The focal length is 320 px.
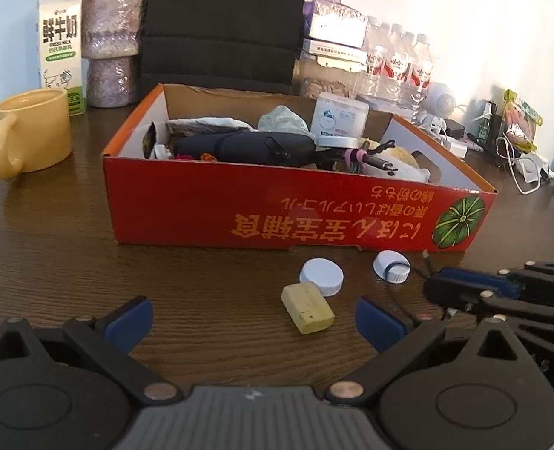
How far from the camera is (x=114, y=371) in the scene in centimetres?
6.1

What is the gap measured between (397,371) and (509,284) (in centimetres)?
15.0

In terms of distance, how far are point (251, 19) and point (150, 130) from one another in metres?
0.29

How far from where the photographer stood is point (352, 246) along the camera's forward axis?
0.851ft

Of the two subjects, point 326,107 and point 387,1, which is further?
point 387,1

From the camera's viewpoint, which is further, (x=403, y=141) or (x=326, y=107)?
(x=403, y=141)

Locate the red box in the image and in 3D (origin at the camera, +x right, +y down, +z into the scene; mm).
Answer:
(299,208), at (16, -11, 221)

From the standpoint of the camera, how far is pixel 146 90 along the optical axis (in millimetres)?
479

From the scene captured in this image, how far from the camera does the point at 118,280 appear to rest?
0.627 ft

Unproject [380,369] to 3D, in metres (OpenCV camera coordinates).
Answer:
(0.025, 0.035, 0.068)

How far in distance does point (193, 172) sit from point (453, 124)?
2.389ft

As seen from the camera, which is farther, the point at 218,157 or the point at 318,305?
the point at 218,157

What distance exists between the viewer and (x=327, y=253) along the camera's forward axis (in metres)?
0.25

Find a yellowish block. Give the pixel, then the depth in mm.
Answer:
[308, 308], 188 mm

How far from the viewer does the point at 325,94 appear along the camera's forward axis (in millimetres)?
382

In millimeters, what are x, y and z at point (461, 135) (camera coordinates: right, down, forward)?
(469, -222, 682)

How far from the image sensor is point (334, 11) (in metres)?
0.42

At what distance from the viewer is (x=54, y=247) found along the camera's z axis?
0.661 feet

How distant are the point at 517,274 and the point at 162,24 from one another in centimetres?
55.9
